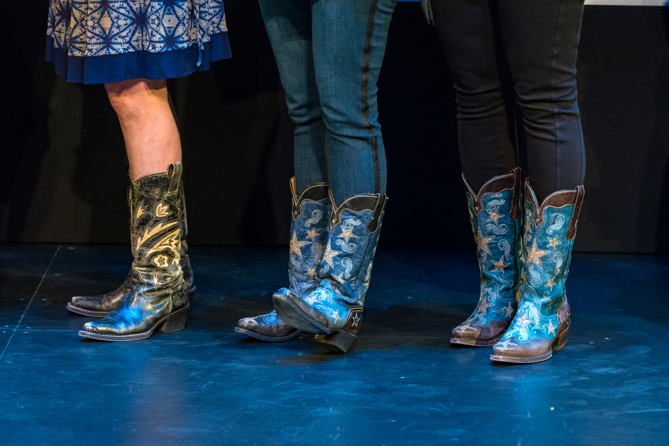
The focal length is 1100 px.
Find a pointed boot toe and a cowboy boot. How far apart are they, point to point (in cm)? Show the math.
Pointed boot toe: at (267, 328), depth ≈ 223.3 cm
Cowboy boot: at (542, 278), depth ≈ 215.4 cm
Difference across the image ≈ 55.6 cm
Depth difference = 223.3 - 215.4 = 7.9 cm
Total distance = sqrt(difference across the image^2 + depth difference^2) = sqrt(55.6^2 + 7.9^2) = 56.2 cm
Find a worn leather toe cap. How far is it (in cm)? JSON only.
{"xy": [521, 348], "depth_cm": 211.1}
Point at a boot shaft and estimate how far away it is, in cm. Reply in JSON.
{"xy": [497, 245], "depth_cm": 224.1}
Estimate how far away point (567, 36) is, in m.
2.068
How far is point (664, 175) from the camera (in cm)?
292.7
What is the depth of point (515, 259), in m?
2.252
